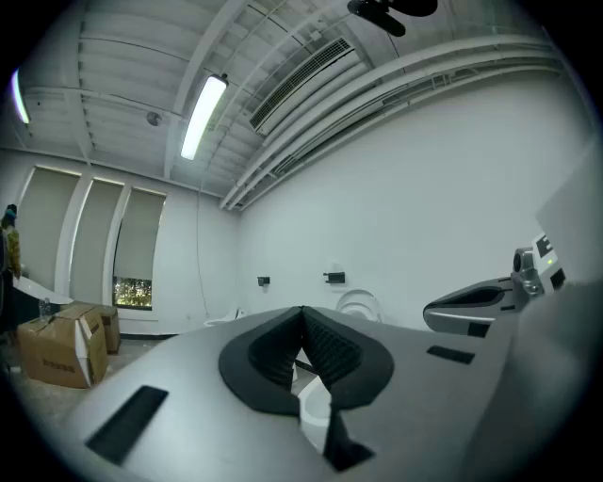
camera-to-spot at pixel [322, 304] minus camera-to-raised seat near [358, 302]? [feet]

1.3

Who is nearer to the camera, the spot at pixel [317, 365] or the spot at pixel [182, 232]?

spot at pixel [317, 365]

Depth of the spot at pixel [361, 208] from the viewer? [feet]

3.9

